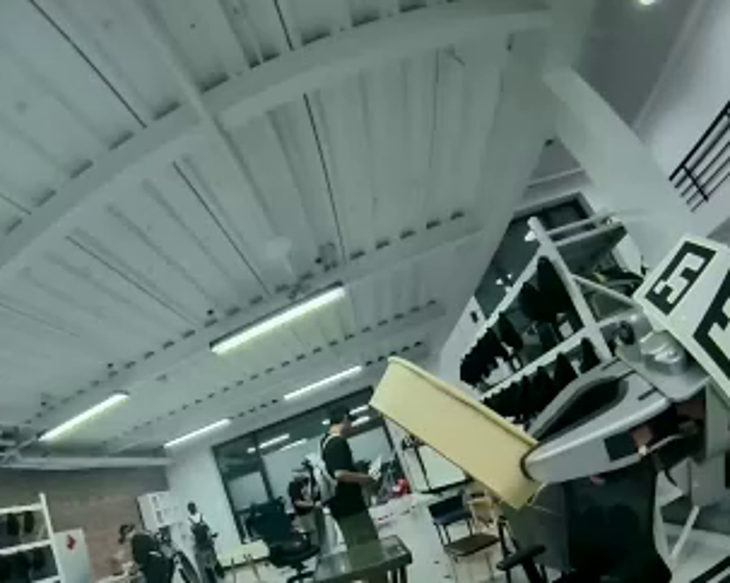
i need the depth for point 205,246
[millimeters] 2454 mm, roughly.
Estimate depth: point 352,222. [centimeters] Looks like 304.2 cm.
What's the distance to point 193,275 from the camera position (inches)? Maybe 103.8 in.
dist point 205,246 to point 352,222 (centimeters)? Straight line: 116.0 cm.
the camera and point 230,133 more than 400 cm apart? no
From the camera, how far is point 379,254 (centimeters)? I'd estimate 353.8 cm.
